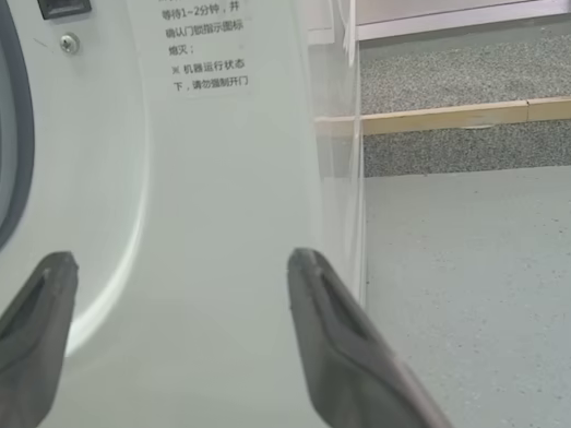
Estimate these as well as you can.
Comparing pixel column 392, row 300 and pixel column 35, row 114, the more distant object is pixel column 392, row 300.
Comparing the white front-loading washing machine at pixel column 185, row 235 and pixel column 180, row 73, the more distant object is the white front-loading washing machine at pixel column 185, row 235.
Comparing pixel column 103, row 232 and pixel column 487, row 98, the more distant object is pixel column 487, row 98.
Comparing pixel column 230, row 405 and pixel column 162, row 56, the more distant object is pixel column 230, row 405.
In the real scene, pixel column 392, row 300 and the white front-loading washing machine at pixel column 185, row 235 are separated by 477 mm, point to point.
